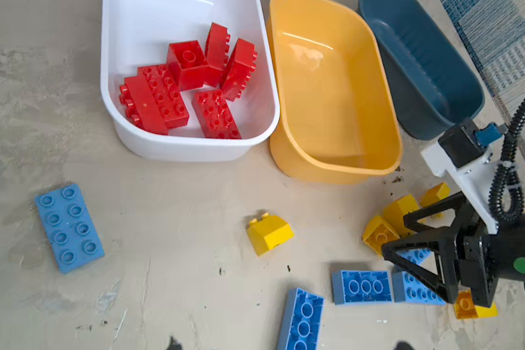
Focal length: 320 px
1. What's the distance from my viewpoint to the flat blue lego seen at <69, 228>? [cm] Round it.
27
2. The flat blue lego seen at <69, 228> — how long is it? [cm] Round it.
6
